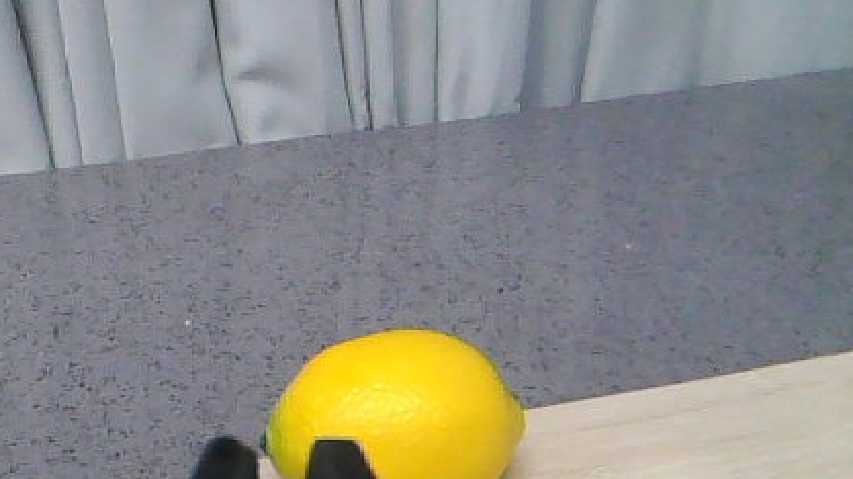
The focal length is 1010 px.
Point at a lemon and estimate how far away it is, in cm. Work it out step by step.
Location: (397, 422)
Endpoints: (287, 387), (515, 453)
Size in pixels = sqrt((515 - 287)^2 + (453 - 387)^2) = 237 px
Actual size: about 8.1 cm
Depth = focal length * actual size / size in pixels = 1010 * 8.1 / 237 = 34.5 cm
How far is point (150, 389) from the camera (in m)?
0.46
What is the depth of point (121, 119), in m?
0.66
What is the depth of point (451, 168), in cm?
65.0
